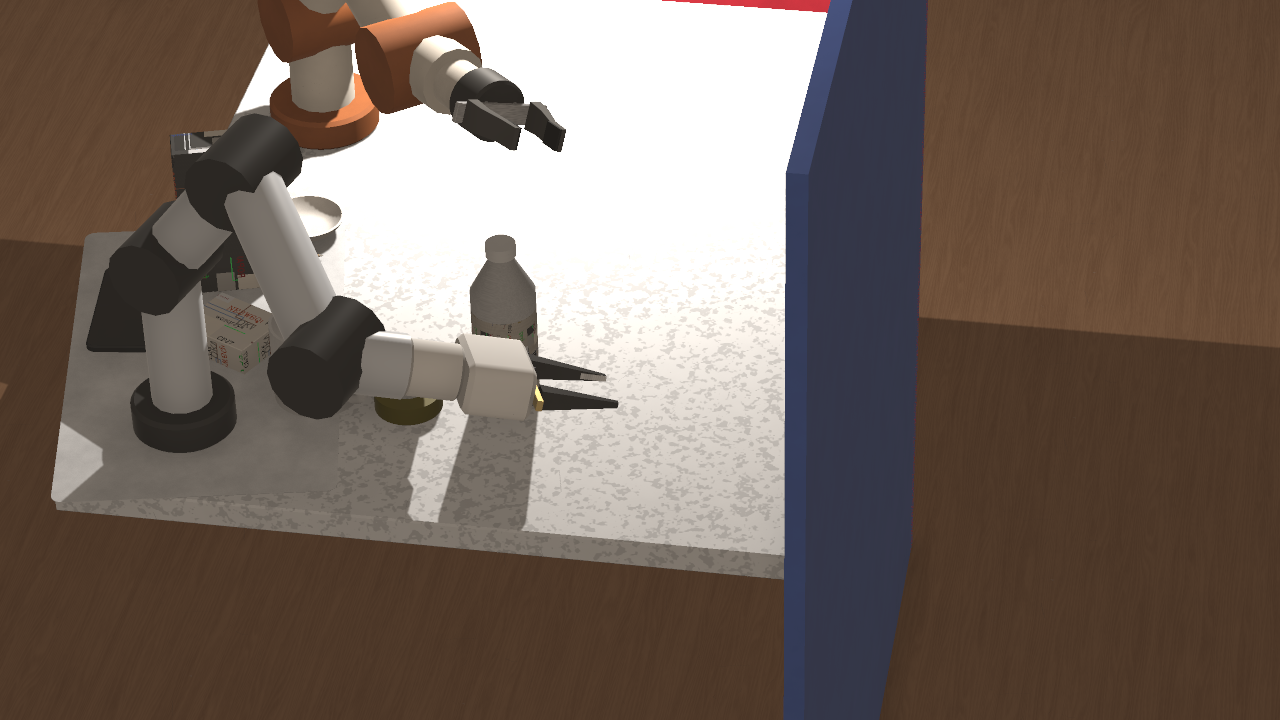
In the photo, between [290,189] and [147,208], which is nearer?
[290,189]

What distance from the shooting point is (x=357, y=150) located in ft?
13.633

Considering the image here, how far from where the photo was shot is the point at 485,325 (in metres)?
3.706

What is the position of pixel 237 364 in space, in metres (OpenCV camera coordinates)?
(-0.404, 0.005, 3.822)

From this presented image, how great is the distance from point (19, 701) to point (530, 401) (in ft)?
4.626

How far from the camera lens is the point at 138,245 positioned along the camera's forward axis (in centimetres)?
359.1

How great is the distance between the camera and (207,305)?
3.870 m

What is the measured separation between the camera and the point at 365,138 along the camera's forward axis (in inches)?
164.36

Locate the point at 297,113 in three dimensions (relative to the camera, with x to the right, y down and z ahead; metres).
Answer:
(-0.374, -0.269, 4.153)

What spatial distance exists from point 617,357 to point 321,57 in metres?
0.534

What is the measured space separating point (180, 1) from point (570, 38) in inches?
68.81

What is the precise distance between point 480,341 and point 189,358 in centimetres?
36.5

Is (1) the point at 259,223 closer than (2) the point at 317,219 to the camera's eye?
Yes

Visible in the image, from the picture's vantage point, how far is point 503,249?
3674 millimetres

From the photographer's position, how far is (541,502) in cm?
364.8

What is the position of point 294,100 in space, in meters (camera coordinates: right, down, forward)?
(-0.378, -0.284, 4.168)

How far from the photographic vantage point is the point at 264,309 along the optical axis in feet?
12.845

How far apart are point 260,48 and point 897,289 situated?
181.4 centimetres

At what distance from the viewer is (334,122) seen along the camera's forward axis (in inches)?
162.94

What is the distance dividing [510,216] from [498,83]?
35.3 cm

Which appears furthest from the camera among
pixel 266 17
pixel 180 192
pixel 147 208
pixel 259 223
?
pixel 147 208

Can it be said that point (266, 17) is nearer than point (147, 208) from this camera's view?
Yes

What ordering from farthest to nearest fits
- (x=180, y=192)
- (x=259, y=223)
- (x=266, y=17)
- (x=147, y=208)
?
1. (x=147, y=208)
2. (x=266, y=17)
3. (x=180, y=192)
4. (x=259, y=223)
